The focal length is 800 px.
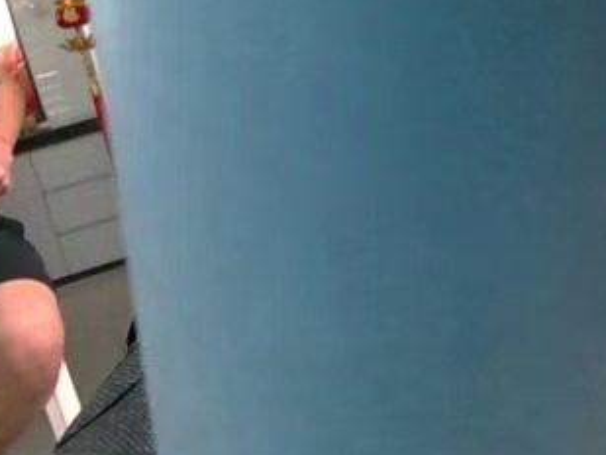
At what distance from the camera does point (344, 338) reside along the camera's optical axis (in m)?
0.055

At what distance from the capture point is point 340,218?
51mm

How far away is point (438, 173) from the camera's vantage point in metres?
0.049

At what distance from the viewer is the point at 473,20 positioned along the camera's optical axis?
0.147 ft

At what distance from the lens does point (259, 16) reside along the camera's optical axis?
0.049m

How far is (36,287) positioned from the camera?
3.852ft

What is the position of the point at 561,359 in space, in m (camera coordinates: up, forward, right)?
(-0.009, 0.053, 0.017)

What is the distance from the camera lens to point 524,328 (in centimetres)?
5.2

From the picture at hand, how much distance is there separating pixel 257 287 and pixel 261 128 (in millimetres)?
12

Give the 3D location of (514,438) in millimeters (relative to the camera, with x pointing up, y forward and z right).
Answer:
(-15, 56, 15)

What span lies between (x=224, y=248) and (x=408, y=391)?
0.016 m

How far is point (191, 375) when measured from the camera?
6.4 cm

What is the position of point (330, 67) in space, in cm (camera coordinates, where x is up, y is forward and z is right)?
(1.0, 4.8, 0.2)

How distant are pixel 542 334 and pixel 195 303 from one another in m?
0.025

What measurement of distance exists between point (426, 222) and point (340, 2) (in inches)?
0.58

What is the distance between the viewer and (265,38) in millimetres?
49

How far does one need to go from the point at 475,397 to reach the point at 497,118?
0.020 meters
